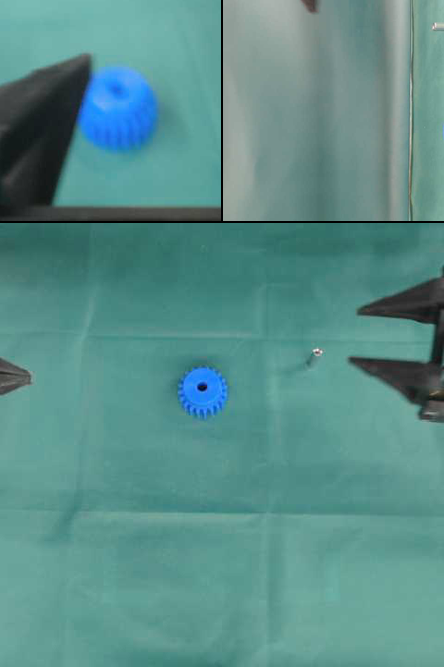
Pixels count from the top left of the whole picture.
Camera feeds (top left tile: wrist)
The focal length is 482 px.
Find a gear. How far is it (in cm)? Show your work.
Pixel: (118, 107)
Endpoints: (115, 149), (121, 67)
Size in the image = sqrt((121 - 115)**2 + (149 - 67)**2) = 82 px
Real size ~ 6.9 cm
Distance from the camera = focal length * real size / size in the image = 482 * 6.9 / 82 = 40.6 cm
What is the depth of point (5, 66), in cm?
47.5
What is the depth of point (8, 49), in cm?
49.5
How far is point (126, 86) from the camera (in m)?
0.398
